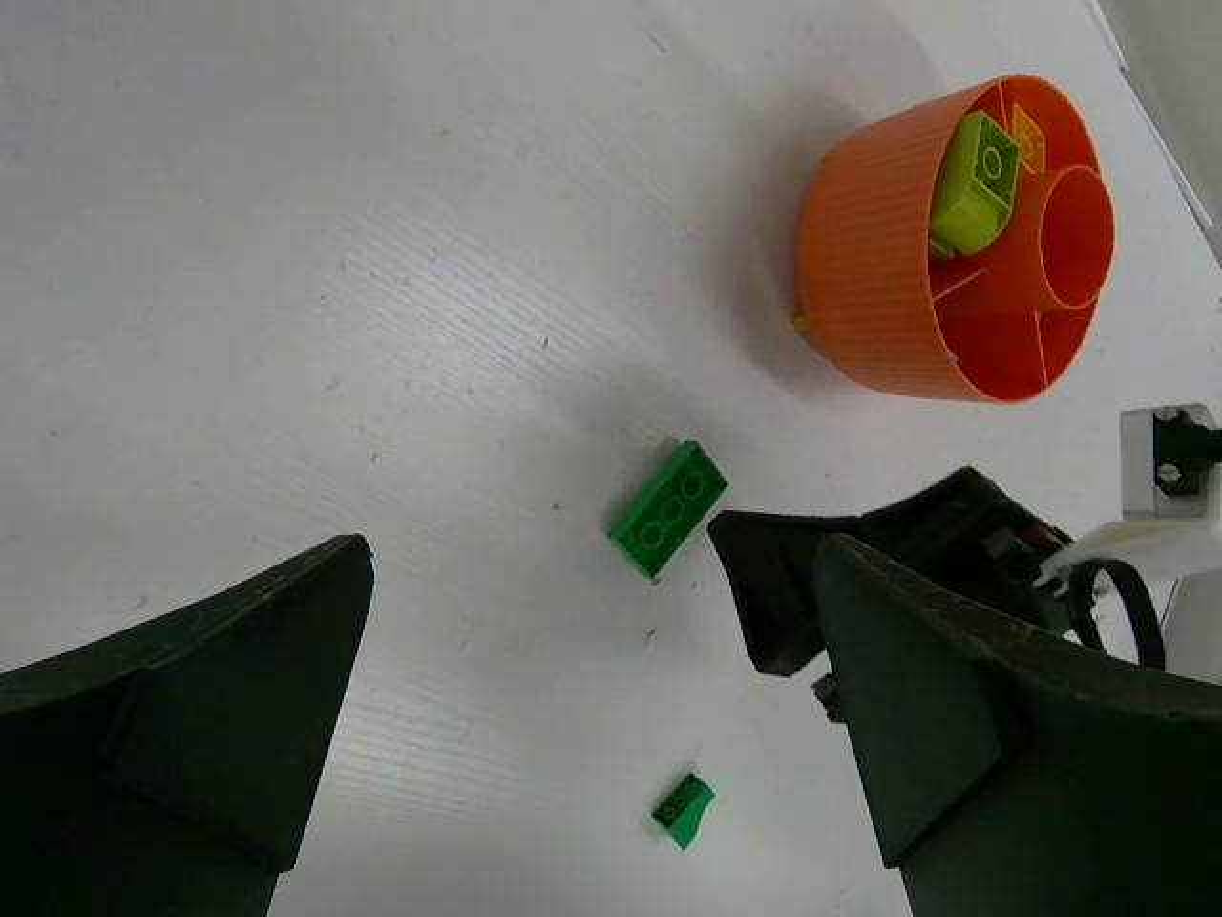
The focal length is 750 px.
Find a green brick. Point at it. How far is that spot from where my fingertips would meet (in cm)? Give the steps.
Where the fingertips would meet: at (587, 551), depth ≈ 14.9 cm
Green brick: at (652, 530), depth ≈ 36.6 cm
Forward = object depth - fingertip depth = 36.6 - 14.9 = 21.7 cm
Right of the fingertips ≈ 2.3 cm
Down from the fingertips ≈ 1.3 cm
Straight-line distance = sqrt(forward^2 + right^2 + down^2) = sqrt(21.7^2 + 2.3^2 + 1.3^2) = 21.9 cm
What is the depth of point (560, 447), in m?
0.342
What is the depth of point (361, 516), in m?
0.299
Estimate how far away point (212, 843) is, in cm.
9.4
